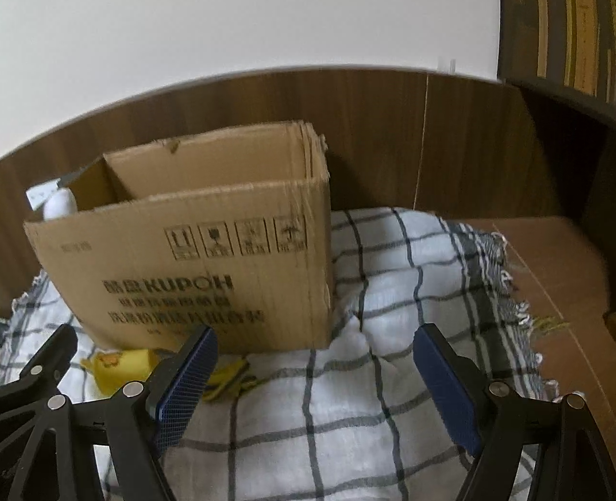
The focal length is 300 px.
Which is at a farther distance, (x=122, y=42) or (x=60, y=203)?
(x=122, y=42)

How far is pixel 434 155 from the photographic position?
13.57 inches

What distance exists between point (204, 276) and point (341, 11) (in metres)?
0.33

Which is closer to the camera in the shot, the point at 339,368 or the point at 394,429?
the point at 394,429

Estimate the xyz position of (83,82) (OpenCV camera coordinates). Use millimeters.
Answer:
(-316, -233, 276)

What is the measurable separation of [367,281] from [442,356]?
0.20m

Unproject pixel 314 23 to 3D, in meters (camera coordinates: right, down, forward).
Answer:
(0.006, -0.266, 0.277)

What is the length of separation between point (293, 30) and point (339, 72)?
0.08 meters

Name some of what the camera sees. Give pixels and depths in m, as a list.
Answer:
- box [195, 265]: 0.176 m
- cup [123, 368]: 0.197 m

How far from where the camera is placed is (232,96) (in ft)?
0.95

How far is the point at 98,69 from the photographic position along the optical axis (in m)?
0.27

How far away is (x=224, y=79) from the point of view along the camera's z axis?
276 mm

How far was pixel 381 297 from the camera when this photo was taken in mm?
273

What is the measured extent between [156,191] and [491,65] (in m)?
0.47

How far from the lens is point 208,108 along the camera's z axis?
29.4cm

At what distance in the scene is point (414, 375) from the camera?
0.683 ft

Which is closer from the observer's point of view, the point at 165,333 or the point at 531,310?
the point at 165,333

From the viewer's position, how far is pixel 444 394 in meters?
0.08
